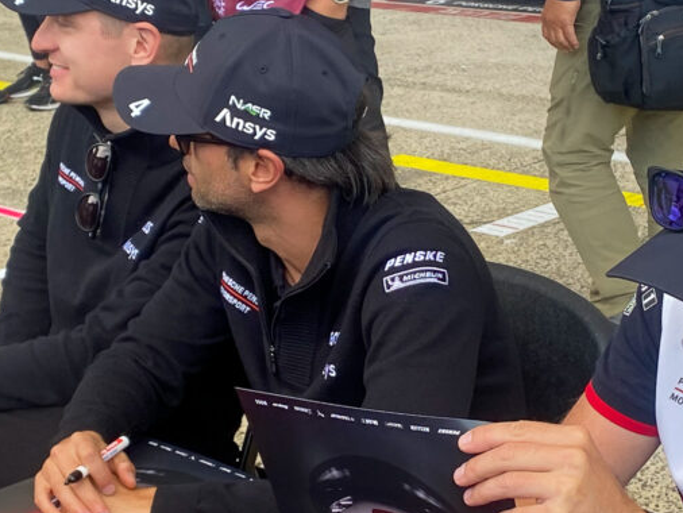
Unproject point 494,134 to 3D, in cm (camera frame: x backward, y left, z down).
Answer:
(-719, -74, -59)

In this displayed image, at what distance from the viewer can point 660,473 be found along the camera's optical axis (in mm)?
3788

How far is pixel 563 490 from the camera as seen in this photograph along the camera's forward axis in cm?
152

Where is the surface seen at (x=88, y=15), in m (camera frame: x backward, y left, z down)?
(-2.98, 0.50, -0.48)

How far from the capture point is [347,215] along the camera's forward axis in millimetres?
2342

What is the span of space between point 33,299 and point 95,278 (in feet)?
1.30

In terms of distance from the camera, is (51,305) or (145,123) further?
(51,305)

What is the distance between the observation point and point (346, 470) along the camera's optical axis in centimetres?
167

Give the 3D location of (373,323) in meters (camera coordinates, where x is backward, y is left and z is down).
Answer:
(-2.25, -0.05, 0.10)

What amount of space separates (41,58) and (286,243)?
965 mm

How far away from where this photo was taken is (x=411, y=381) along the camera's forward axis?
2167 mm

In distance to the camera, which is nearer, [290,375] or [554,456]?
[554,456]

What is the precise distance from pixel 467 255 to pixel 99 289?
1004mm

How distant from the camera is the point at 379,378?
7.18ft

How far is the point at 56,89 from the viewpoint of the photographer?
9.81 feet

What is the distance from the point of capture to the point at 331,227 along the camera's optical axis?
231 cm

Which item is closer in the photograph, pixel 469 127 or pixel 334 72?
pixel 334 72

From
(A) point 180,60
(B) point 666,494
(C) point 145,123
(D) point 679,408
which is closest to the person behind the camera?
(D) point 679,408

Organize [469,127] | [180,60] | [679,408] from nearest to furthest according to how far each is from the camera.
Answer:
[679,408], [180,60], [469,127]

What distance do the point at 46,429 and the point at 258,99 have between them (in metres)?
0.69

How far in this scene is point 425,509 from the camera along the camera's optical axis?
5.25 feet

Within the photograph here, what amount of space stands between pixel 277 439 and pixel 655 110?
9.32ft

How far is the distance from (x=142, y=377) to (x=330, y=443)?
0.95m
